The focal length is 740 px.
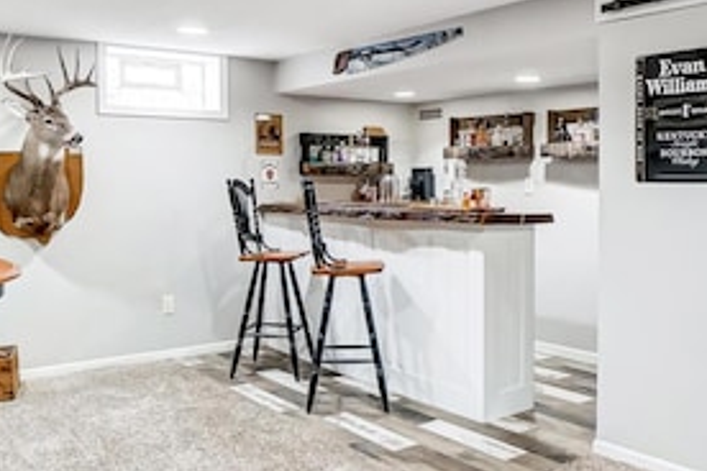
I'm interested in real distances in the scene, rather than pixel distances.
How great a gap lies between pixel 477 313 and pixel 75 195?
9.31ft

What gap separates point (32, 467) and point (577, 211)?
3906mm

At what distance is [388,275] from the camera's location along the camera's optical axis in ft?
14.8

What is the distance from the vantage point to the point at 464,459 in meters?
3.48

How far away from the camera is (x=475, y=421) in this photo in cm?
397

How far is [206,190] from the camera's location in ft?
18.5

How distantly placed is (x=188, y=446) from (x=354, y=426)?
84cm

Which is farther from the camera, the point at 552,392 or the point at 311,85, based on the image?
the point at 311,85

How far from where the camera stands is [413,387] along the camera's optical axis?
439cm

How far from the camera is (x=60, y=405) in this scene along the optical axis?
442 cm

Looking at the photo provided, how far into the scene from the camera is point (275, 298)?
5.94 metres

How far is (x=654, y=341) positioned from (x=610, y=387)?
0.33 m

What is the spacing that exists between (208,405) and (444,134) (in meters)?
3.31

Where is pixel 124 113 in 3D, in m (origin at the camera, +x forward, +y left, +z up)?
(5.26, 1.60, 0.88)

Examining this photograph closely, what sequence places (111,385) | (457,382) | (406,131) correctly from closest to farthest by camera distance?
(457,382) < (111,385) < (406,131)

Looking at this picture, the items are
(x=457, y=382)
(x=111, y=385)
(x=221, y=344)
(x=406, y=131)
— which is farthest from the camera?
(x=406, y=131)

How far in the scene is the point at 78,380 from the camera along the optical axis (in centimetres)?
496

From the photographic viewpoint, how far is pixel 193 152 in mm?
5577

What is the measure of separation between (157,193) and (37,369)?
139cm

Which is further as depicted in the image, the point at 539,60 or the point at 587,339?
the point at 587,339

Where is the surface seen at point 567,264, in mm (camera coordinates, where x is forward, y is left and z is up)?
(5579, -1646, -212)

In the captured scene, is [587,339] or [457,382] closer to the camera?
[457,382]

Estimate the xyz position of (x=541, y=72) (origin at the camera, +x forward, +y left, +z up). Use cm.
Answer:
(474, -126, 109)
